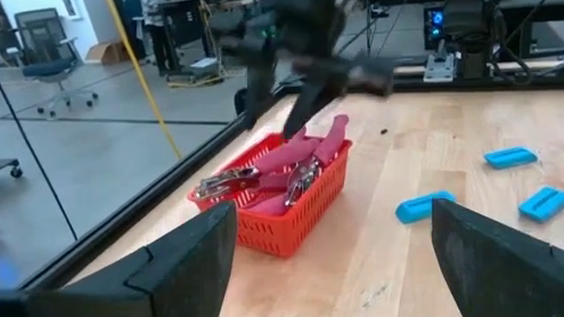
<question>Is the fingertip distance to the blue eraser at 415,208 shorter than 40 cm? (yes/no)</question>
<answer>Yes.</answer>
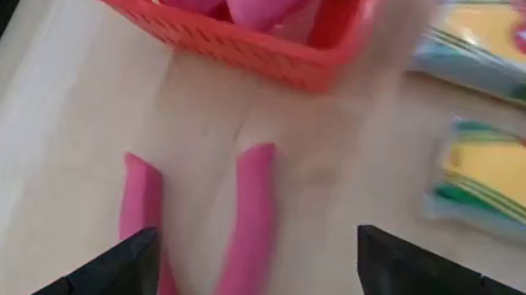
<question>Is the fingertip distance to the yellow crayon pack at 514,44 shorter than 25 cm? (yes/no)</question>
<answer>Yes.</answer>
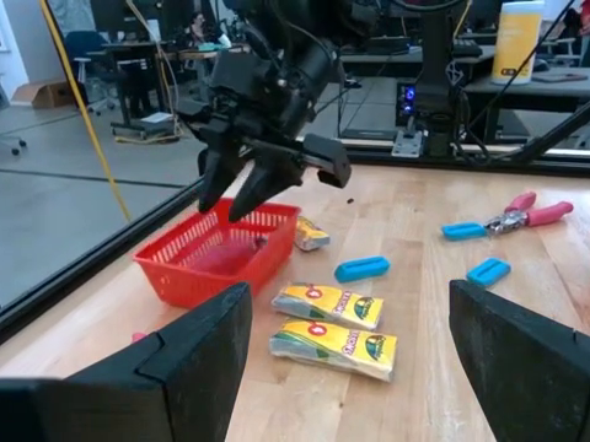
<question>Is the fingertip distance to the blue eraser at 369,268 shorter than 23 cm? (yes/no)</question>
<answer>No.</answer>
